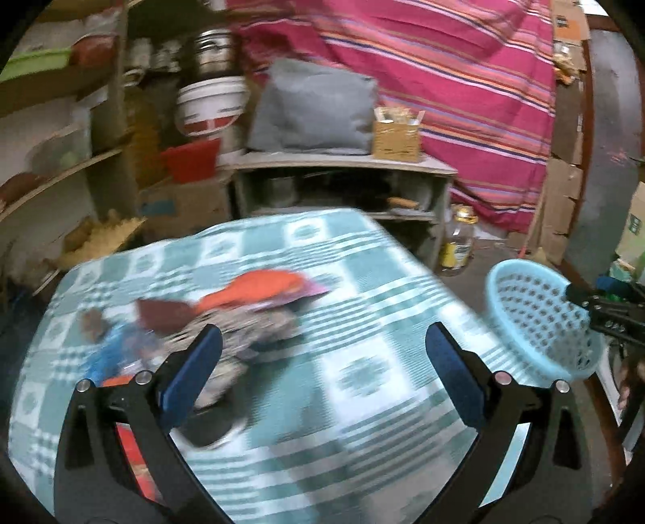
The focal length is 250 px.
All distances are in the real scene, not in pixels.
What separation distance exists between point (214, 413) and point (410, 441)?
0.158 meters

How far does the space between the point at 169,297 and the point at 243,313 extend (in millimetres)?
170

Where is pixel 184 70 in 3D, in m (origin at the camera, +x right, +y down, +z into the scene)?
(-0.549, -0.741, 0.663)

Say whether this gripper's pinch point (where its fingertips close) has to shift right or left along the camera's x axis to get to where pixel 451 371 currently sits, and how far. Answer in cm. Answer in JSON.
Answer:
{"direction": "right", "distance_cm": 5.0}

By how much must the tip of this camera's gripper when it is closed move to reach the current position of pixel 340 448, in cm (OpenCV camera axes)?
(1.5, 12.0, 2.6)

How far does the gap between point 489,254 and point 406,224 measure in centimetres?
73.1

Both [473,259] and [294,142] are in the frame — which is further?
[473,259]

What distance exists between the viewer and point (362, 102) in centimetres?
70.9

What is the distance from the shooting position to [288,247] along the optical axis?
1.396ft

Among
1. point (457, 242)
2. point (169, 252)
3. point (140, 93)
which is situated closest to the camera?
point (169, 252)

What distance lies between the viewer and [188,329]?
20.4 cm

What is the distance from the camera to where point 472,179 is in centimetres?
108.9

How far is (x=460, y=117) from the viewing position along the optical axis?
0.916m

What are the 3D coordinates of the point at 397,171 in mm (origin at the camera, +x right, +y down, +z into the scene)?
(297, -338, 912)

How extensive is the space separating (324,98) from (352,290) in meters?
0.685

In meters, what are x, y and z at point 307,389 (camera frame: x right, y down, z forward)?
(-0.014, 0.123, 0.209)

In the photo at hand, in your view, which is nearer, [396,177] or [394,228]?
[396,177]

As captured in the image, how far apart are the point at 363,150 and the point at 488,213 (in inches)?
37.15

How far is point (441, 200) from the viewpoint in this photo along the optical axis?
0.807 metres

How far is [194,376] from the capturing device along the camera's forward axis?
0.250 feet

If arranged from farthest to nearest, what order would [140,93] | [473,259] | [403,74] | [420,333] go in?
1. [473,259]
2. [403,74]
3. [140,93]
4. [420,333]

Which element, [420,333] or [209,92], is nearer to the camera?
[420,333]

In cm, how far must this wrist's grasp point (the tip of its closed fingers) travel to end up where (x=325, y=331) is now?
14.8

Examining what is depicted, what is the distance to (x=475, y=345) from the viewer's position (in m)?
0.230

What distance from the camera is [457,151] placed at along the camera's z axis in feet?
3.315

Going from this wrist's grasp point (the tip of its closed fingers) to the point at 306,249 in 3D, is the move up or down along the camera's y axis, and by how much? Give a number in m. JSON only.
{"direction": "up", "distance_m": 0.047}

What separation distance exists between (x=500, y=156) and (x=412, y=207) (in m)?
0.848
